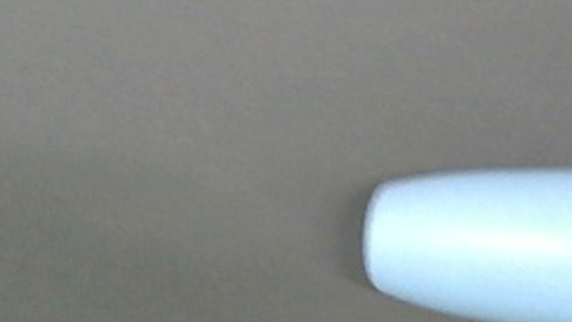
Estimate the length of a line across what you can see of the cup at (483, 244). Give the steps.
Actual size ≈ 6.8 cm
Endpoints: (483, 172), (483, 318)
Size in the image = 318 - 172 = 146 px
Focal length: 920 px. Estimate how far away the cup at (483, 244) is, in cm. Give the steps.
Distance from the camera = focal length * actual size / size in the image = 920 * 6.8 / 146 = 42.8 cm
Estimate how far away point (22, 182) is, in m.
0.518
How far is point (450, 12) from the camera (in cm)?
46.7
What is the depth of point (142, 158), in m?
0.504
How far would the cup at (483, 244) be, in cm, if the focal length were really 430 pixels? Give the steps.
Distance from the camera = focal length * actual size / size in the image = 430 * 6.8 / 146 = 20.0 cm
